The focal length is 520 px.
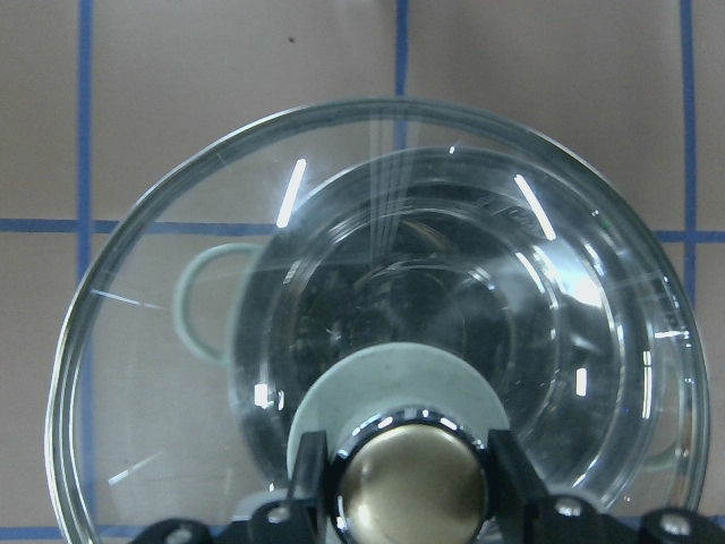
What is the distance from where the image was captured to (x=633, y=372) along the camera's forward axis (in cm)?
21.5

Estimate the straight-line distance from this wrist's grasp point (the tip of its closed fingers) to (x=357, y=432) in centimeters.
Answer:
2.6

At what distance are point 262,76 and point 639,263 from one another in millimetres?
329

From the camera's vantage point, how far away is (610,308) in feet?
0.690

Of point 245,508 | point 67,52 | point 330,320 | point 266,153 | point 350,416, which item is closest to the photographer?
point 350,416

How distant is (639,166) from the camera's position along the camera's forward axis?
43.8 centimetres

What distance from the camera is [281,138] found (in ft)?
0.624

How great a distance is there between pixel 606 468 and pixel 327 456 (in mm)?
139

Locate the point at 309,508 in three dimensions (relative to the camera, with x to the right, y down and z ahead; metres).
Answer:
(-0.013, 0.053, 0.117)

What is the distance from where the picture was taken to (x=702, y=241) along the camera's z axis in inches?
17.39

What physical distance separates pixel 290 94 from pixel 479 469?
359 millimetres

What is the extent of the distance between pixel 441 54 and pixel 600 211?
11.05 inches

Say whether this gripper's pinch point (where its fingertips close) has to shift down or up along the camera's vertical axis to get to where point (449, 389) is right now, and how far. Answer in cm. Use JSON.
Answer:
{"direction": "up", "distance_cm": 2.2}

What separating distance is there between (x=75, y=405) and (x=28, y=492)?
0.312 meters

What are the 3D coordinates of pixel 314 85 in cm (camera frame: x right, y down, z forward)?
(-4.3, -15.0, 42.5)

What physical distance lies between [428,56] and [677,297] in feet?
0.985

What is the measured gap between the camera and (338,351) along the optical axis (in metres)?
0.212

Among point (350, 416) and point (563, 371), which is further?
point (563, 371)

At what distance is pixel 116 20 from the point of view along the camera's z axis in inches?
16.38

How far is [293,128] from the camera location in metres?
0.190

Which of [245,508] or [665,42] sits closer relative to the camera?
[245,508]

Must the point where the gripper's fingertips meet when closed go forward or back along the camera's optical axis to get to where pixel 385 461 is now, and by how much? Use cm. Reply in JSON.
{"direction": "back", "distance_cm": 2.3}

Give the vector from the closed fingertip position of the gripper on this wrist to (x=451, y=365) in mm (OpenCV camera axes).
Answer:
(15, -28, 7)

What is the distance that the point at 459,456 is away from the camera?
0.455 ft

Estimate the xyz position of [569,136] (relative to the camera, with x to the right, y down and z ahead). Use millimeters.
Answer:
(168, -112, 435)

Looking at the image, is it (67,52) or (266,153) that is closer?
(266,153)

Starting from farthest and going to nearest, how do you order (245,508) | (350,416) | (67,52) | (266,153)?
(67,52) → (245,508) → (266,153) → (350,416)
